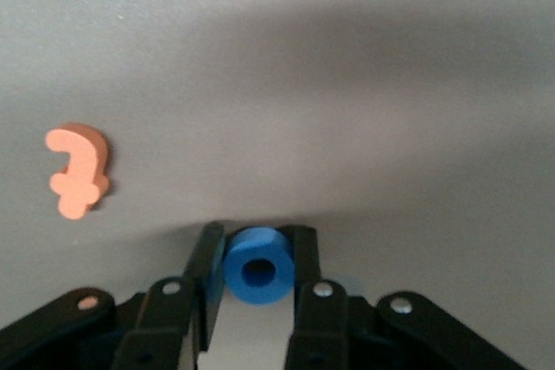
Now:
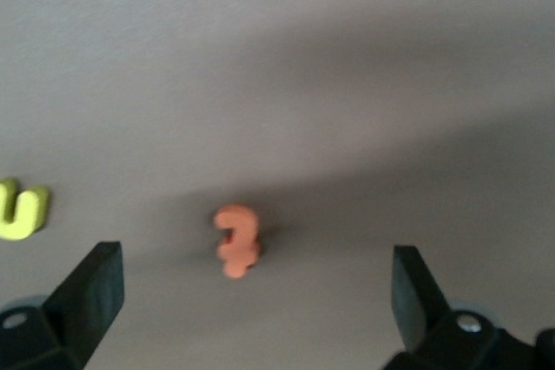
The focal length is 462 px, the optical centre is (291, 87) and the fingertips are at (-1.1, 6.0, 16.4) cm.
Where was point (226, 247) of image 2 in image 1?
[62, 177]
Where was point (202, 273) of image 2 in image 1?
[32, 202]
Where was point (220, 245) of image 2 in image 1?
[54, 173]
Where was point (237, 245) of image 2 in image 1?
[74, 176]
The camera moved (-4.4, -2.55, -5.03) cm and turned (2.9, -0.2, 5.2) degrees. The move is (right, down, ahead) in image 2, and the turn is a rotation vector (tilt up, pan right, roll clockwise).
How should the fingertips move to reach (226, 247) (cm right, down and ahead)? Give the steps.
Match in image 1: (62, 177)
Lens distortion: small
With the camera's turn undone = (62, 177) rotated by (-2.9, 0.2, -5.2) degrees = (71, 222)
Disparity in x = 71 - 226 = -155 px
Pixels from centre = 71 - 291 = -220 px
Depth = (focal length · move right - pixels from centre · move ahead) / disparity = (462 · (-4.4) - (-220) · (-5.03)) / (-155) = (-2032.8 - 1106.6) / (-155) = -3139.4 / (-155) = 20.3 cm
Right of the camera = (x - centre x) · depth / focal length = (226 - 291) · 20.3 / 462 = -2.9 cm
Down from the camera = (y - centre y) · depth / focal length = (247 - 87) · 20.3 / 462 = 7.0 cm
Offset = (right, down, depth) - fingertips = (-2.9, 7.0, 20.3) - (-1.1, 6.0, 16.4) = (-1.8, 1.0, 3.9) cm
Between the fingers? no
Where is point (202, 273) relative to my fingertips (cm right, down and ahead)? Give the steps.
Match in image 1: (32, 202)
Lens distortion: small
With the camera's turn undone = (32, 202) rotated by (-2.9, 0.2, -5.2) degrees = (43, 250)
Disparity in x = 43 - 202 = -159 px
Pixels from centre = 43 - 291 = -248 px
Depth = (focal length · move right - pixels from centre · move ahead) / disparity = (462 · (-4.4) - (-248) · (-5.03)) / (-159) = (-2032.8 - 1247.44) / (-159) = -3280.24 / (-159) = 20.6 cm
Right of the camera = (x - centre x) · depth / focal length = (202 - 291) · 20.6 / 462 = -4.0 cm
Down from the camera = (y - centre y) · depth / focal length = (273 - 87) · 20.6 / 462 = 8.3 cm
Offset = (right, down, depth) - fingertips = (-4.0, 8.3, 20.6) - (-1.1, 6.0, 16.4) = (-2.9, 2.3, 4.2) cm
Between the fingers? no
